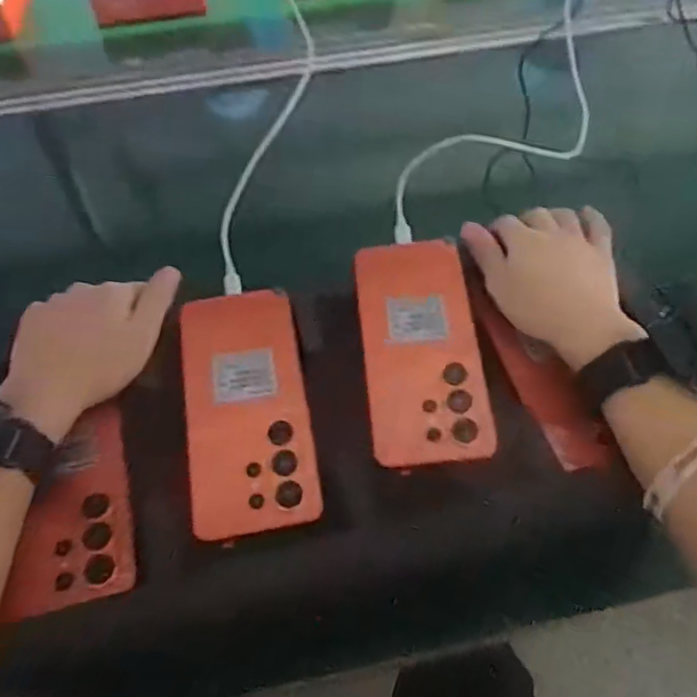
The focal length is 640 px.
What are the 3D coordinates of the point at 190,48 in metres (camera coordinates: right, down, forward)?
(-0.292, -0.553, 1.173)

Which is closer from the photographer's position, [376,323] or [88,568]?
[88,568]

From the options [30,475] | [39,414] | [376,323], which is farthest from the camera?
[376,323]

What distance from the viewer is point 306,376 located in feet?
1.407

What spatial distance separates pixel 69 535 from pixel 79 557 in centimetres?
1.6

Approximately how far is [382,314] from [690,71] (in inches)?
35.12

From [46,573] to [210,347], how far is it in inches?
6.48

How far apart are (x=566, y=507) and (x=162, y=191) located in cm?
160.6

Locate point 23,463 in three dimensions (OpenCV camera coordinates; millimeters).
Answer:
(-183, 65, 363)

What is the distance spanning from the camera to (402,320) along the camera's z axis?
1.467ft

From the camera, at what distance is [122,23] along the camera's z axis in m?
1.072

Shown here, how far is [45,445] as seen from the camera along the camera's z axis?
0.375 meters

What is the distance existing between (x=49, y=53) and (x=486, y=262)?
1117 mm

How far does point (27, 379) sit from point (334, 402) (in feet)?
0.637

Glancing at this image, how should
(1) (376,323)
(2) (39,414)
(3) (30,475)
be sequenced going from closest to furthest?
(3) (30,475), (2) (39,414), (1) (376,323)

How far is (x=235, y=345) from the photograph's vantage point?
0.438 m

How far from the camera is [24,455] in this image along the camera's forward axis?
36.4cm

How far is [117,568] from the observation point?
0.363 metres

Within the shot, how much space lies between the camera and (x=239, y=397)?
42.0 centimetres

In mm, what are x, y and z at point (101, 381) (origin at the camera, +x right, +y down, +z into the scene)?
(-162, 21, 420)

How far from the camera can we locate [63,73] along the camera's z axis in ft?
4.079

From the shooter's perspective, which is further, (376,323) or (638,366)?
(376,323)
